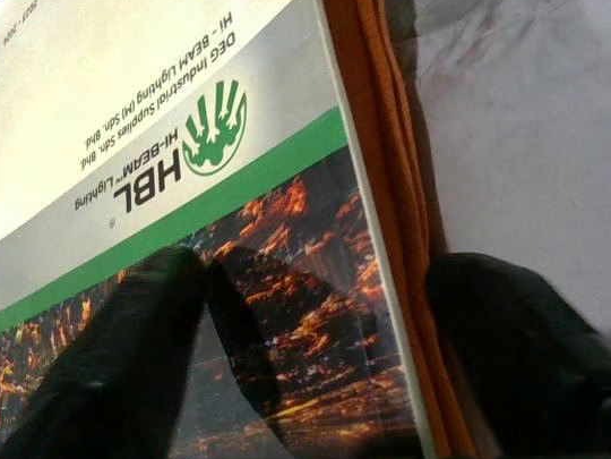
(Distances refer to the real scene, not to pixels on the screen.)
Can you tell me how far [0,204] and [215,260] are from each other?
0.127 metres

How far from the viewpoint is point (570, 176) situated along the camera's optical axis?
0.130 meters

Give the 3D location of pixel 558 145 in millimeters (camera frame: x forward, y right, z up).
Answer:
(134, 73, 24)

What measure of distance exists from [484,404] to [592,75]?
10.6 centimetres

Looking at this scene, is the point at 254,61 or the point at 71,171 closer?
the point at 254,61

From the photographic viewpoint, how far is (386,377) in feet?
0.269

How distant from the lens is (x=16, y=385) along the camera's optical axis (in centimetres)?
15.4

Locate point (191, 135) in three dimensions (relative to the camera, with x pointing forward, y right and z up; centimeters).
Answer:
(12.6, -3.2, 2.6)

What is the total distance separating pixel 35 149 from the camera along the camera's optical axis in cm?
17.4

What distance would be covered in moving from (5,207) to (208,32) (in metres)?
0.119

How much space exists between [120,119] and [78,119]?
25mm

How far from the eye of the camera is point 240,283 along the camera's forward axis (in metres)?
0.106

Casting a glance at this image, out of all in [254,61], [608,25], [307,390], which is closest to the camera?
[307,390]

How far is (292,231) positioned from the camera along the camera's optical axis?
0.100 meters

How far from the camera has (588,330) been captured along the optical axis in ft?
0.217

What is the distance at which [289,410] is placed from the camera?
0.094m

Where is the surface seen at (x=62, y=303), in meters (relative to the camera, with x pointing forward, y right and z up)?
(0.147, -0.080, -0.024)

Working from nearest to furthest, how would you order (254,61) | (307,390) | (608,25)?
(307,390) → (254,61) → (608,25)

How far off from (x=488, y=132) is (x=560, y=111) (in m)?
0.020

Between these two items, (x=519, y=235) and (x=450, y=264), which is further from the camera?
(x=519, y=235)

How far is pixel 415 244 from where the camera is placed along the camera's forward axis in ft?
0.396

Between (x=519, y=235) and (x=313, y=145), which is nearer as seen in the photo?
(x=313, y=145)
